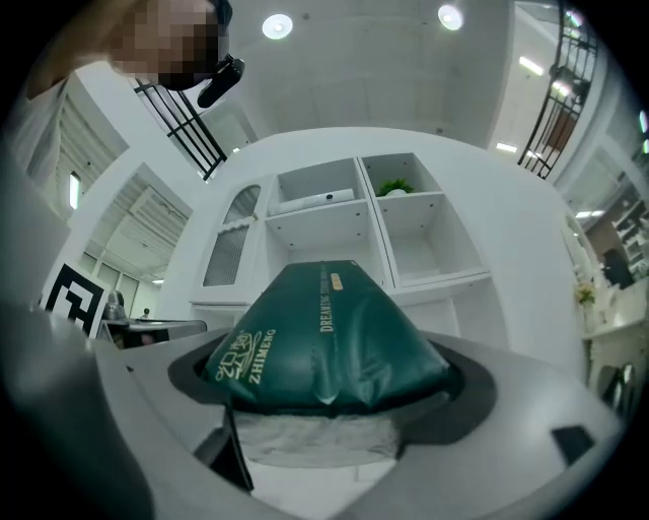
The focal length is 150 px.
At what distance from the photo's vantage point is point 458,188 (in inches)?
28.48

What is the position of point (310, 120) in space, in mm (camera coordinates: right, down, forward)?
(-344, -3278, 2925)

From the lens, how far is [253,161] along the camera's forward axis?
1.562 m

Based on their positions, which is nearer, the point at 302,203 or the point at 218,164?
the point at 302,203

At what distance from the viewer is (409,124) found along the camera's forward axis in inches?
102.47

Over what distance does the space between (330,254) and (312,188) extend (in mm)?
378

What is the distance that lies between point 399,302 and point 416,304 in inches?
5.78

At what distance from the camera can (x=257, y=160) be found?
153.9cm

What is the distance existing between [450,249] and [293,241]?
2.081 ft

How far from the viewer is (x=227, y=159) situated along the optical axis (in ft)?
6.542

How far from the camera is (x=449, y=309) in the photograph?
1.576ft

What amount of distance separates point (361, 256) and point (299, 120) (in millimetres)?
4058

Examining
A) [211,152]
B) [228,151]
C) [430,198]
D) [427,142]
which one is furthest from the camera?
[228,151]

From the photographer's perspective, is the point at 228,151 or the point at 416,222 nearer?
the point at 416,222

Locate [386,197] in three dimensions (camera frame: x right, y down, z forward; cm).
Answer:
(20.9, -20.4, 48.0)

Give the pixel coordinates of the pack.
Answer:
(325,335)

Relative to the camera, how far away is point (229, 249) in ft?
1.716

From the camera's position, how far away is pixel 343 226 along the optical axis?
1.987 ft
